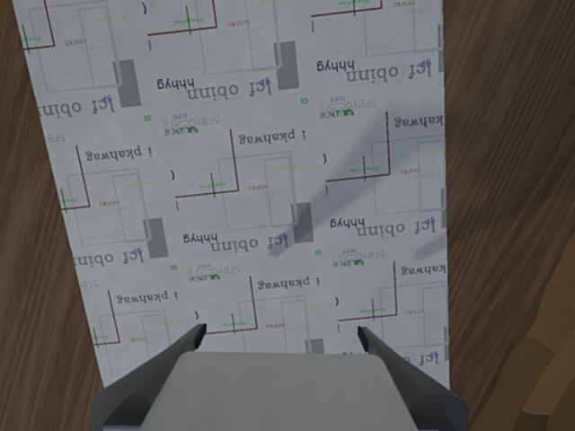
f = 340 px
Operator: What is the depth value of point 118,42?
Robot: 16.9 cm.
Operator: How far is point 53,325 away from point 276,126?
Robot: 17.4 cm.
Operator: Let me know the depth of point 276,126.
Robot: 17.7 cm.
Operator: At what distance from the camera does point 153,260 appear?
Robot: 19.1 cm.
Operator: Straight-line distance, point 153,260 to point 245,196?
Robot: 6.5 cm.
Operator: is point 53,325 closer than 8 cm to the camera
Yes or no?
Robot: No.
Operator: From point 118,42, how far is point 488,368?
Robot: 27.6 cm.
